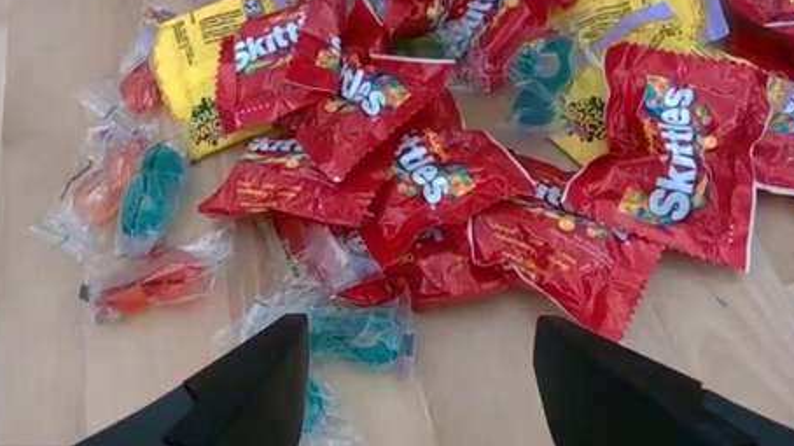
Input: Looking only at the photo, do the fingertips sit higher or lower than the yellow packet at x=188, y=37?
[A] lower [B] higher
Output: A
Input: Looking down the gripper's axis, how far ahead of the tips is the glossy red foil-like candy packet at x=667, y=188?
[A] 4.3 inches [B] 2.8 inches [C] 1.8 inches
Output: A
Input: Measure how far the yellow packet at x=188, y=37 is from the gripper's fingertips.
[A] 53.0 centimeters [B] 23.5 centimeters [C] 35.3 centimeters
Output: B
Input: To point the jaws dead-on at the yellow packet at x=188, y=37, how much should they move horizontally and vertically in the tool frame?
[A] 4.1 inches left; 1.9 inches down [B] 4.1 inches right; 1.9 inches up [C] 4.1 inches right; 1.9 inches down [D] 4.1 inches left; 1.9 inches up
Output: D
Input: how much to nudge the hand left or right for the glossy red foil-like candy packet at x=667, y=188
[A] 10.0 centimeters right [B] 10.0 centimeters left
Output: A
